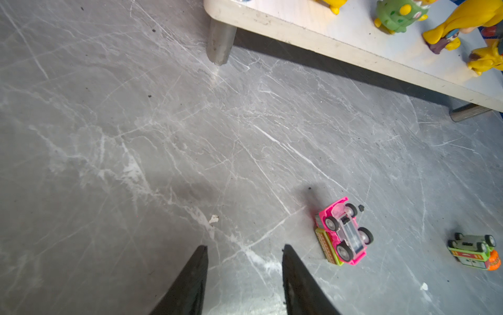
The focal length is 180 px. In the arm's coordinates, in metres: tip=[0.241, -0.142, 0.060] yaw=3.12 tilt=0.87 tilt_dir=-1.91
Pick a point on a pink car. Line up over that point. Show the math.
Pink car: pixel (350, 237)
Spot straight below the gripper: (221, 245)
Gap right in the image ≈ 0.099 m
Gap up in the image ≈ 0.004 m
Image right, in the arm's axes = (cos(yaw), sin(yaw)) = (cos(3.12), sin(3.12)) = (-1.000, 0.022)
Image up, in the arm's axes = (-sin(yaw), cos(yaw)) = (-0.022, -1.000)
Move = gap right × image right + gap up × image up = 0.099 × (-1.000, 0.022) + 0.004 × (-0.022, -1.000) = (-0.099, -0.002) m
New position = tip + move = (0.241, -0.142) + (-0.099, -0.002) = (0.142, -0.144) m
Length of the move = √((-0.099)² + (-0.002)²) = 0.099 m
Lined up before moving (within 0.02 m)? 0.099 ≥ 0.02, so no
